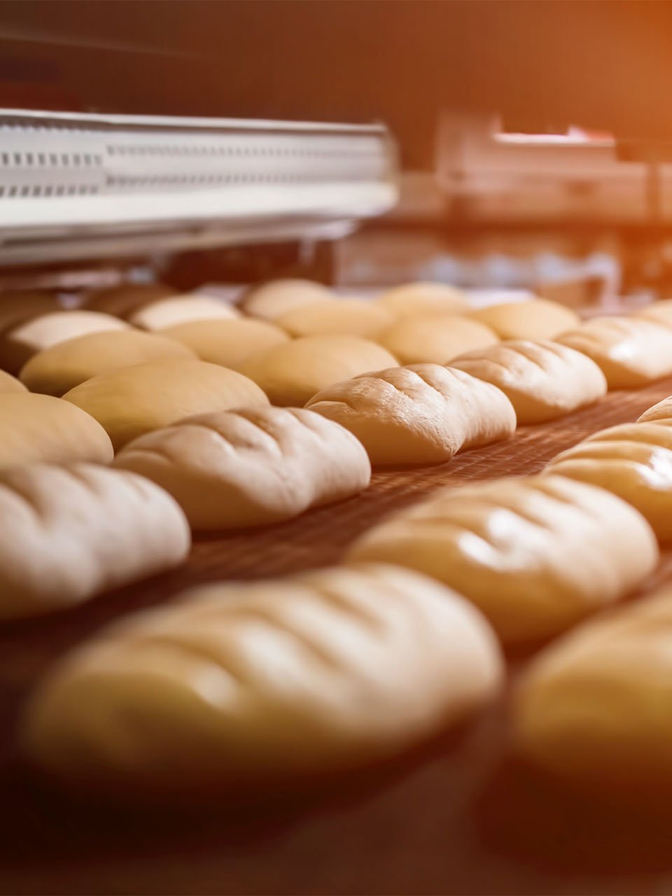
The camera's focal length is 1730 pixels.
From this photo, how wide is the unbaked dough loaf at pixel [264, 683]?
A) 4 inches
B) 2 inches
A
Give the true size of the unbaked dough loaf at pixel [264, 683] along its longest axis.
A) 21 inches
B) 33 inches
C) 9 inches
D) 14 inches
C
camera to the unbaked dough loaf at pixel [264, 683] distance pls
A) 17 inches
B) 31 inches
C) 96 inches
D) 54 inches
B
